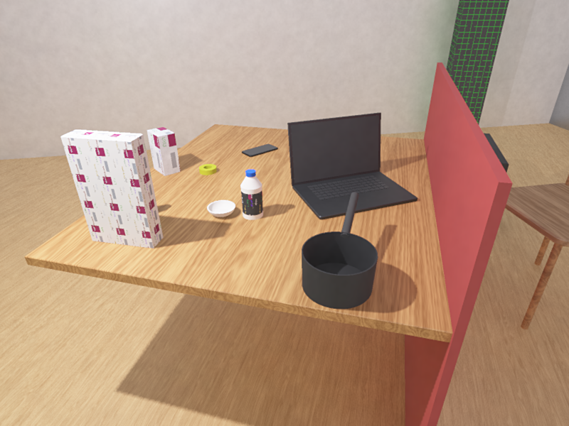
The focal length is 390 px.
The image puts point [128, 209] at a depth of 0.998m.
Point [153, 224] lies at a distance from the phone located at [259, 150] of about 0.754m.
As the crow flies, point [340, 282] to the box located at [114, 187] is 0.608m.
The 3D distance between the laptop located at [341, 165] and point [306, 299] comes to 0.663m.
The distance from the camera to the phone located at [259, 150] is 1.682m.
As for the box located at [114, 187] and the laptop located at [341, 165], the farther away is the laptop.
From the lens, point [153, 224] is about 1.036m away.
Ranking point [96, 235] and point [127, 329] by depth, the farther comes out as point [127, 329].
